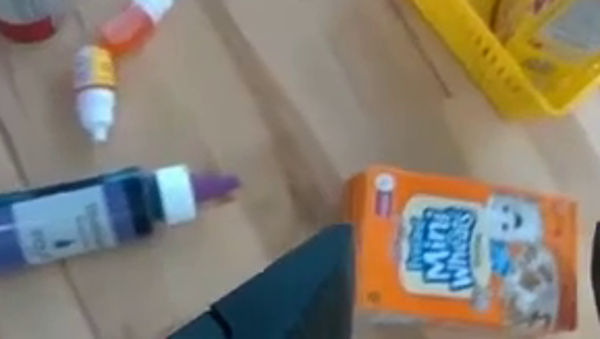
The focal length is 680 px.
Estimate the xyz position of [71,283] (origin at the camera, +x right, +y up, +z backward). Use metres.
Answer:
(-0.105, -0.053, -0.346)

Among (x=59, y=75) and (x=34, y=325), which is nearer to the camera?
(x=34, y=325)

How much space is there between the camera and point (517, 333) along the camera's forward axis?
0.373 metres

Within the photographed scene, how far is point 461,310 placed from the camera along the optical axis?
1.078 ft

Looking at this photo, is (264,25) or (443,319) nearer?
(443,319)

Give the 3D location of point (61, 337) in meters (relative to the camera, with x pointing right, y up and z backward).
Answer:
(-0.107, -0.077, -0.339)

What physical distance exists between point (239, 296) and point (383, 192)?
0.263 metres

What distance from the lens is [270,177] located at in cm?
37.6

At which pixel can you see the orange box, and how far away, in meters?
(461, 256), 0.336 meters

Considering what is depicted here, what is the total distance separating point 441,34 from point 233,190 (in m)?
0.162

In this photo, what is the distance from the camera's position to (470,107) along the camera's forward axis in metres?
0.408

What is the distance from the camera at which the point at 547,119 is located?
0.415m

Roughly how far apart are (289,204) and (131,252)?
0.267 feet

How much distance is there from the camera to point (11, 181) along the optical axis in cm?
35.4

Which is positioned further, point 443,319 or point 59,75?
point 59,75

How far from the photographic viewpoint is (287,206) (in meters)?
0.373

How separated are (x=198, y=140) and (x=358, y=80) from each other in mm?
98

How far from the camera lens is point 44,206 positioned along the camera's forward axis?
321mm
